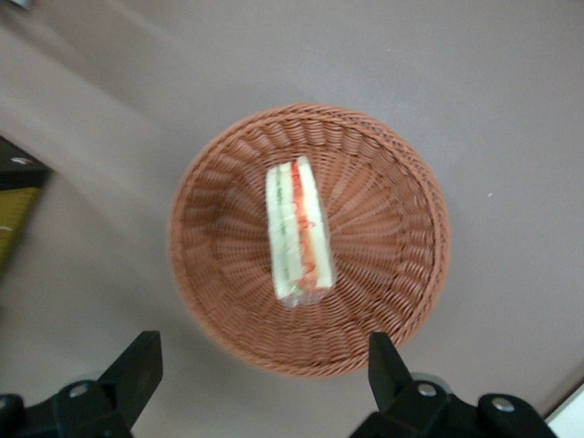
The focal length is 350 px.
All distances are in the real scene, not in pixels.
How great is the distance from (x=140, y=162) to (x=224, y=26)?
0.594 feet

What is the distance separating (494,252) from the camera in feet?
1.346

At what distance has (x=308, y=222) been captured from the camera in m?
0.322

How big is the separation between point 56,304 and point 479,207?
539 millimetres

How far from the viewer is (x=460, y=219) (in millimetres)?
405

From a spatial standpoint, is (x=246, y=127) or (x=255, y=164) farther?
(x=255, y=164)

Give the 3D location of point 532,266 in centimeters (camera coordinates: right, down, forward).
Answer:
(27.8, 5.0, 41.1)

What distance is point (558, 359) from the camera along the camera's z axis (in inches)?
16.89

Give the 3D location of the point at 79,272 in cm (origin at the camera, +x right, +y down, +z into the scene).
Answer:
(-27.3, 6.2, 44.8)

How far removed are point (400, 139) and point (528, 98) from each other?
0.534ft

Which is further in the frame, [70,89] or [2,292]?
[2,292]

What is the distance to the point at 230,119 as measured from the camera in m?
0.401

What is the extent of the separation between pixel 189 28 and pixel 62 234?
291mm

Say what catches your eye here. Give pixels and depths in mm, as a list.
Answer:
- round reddish-brown basket (383,174): 389 mm
- sandwich (297,235): 316 mm

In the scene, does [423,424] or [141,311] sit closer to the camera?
[423,424]

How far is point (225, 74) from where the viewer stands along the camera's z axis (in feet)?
1.287

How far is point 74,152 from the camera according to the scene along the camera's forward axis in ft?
1.375

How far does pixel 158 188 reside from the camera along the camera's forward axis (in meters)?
0.421
